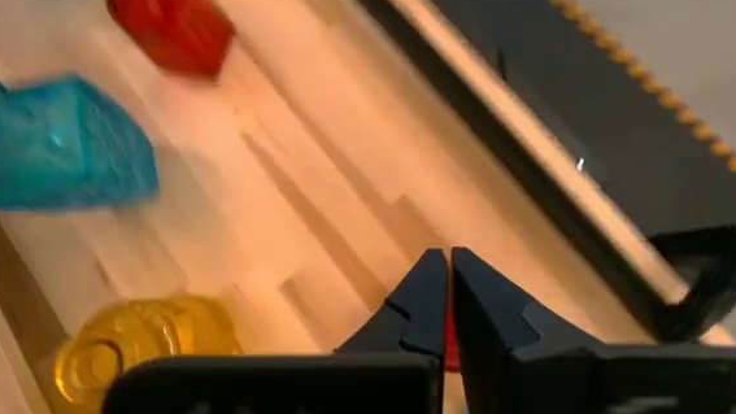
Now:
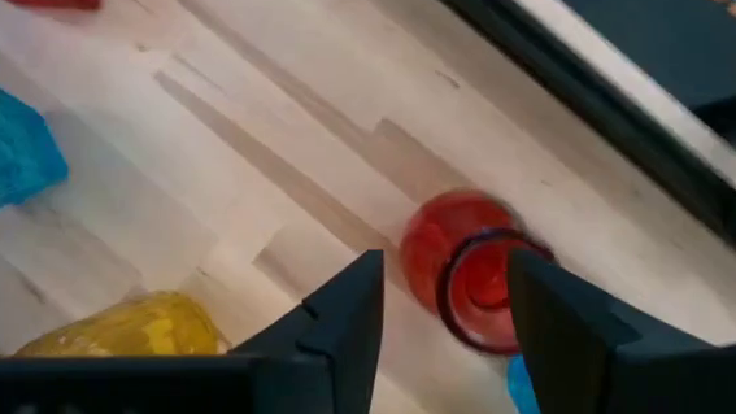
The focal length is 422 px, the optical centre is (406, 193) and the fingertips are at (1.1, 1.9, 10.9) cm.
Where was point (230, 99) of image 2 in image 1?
[291, 160]
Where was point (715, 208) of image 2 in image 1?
[651, 314]
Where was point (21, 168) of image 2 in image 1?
[137, 183]
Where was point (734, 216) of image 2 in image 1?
[662, 320]
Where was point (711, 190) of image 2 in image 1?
[648, 298]
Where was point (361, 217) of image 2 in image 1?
[370, 268]
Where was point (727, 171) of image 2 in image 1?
[662, 286]
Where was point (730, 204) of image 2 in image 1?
[661, 311]
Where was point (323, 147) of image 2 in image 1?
[353, 208]
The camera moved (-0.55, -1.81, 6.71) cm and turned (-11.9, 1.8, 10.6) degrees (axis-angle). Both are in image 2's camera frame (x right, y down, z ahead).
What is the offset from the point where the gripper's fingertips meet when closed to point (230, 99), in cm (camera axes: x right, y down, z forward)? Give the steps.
Same point in image 1: (291, 160)
Lens distortion: small
Corrected for the turn = (291, 160) rotated by (11.9, -1.8, -10.6) degrees = (260, 93)
Parallax in x = 260 - 230 = 30 px
Pixels from centre = 260 - 406 = -146 px
Depth = (focal length * move right - pixels from centre * move ahead) / parallax = (422 * (-0.55) - (-146) * 6.71) / 30 = (-232.1 - (-979.66)) / 30 = 747.56 / 30 = 24.9 cm
Right of the camera = (x - centre x) * depth / focal length = (230 - 406) * 24.9 / 422 = -10.4 cm
Down from the camera = (y - centre y) * depth / focal length = (99 - 193) * 24.9 / 422 = -5.5 cm
From the fingertips = (right, down, depth) - fingertips = (-10.4, -5.5, 24.9) - (1.1, 1.9, 10.9) = (-11.5, -7.4, 14.0) cm
Would the fingertips close on that exact spot? no
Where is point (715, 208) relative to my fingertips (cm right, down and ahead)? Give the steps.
Same point in image 1: (651, 314)
Lens distortion: small
Corrected for the turn = (651, 314) rotated by (11.9, -1.8, -10.6) degrees = (637, 179)
Parallax in x = 637 - 715 = -78 px
Pixels from centre = 637 - 406 = 231 px
Depth = (focal length * move right - pixels from centre * move ahead) / parallax = (422 * (-0.55) - 231 * 6.71) / (-78) = (-232.1 - 1550.01) / (-78) = -1782.11 / (-78) = 22.8 cm
Right of the camera ~ 16.9 cm
Down from the camera ~ 0.8 cm
From the fingertips = (right, down, depth) - fingertips = (16.9, 0.8, 22.8) - (1.1, 1.9, 10.9) = (15.8, -1.1, 11.9) cm
Would the fingertips close on that exact spot? no
